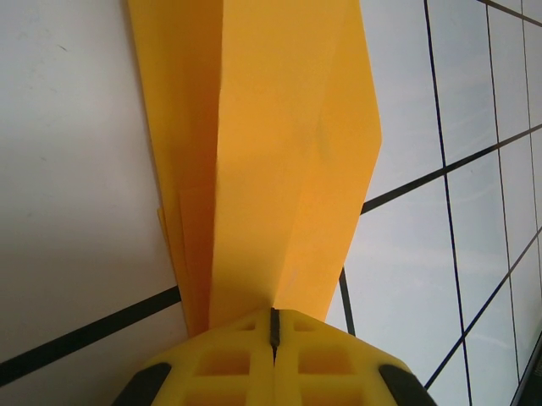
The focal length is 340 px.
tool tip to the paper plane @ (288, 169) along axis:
1.9 centimeters
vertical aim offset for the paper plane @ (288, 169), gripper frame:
up by 4.0 centimeters
